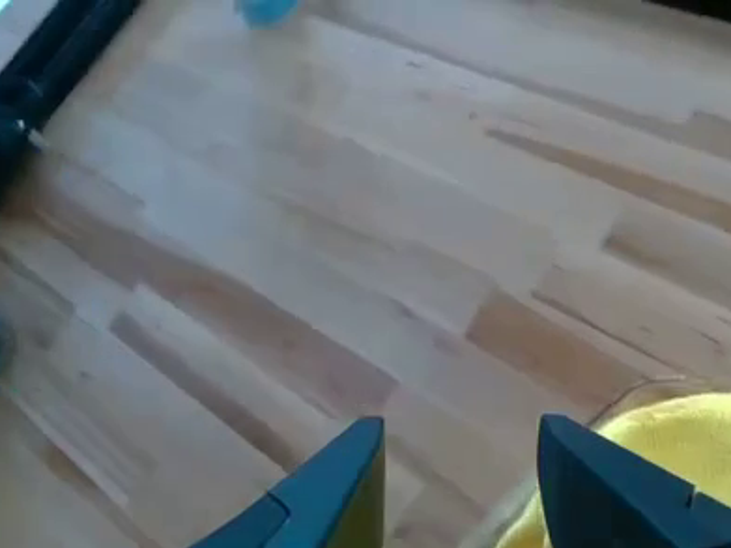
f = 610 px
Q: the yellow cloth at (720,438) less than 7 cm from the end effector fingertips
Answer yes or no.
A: No
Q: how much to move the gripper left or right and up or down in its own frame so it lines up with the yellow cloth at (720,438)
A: Right 9.8 cm; down 5.3 cm
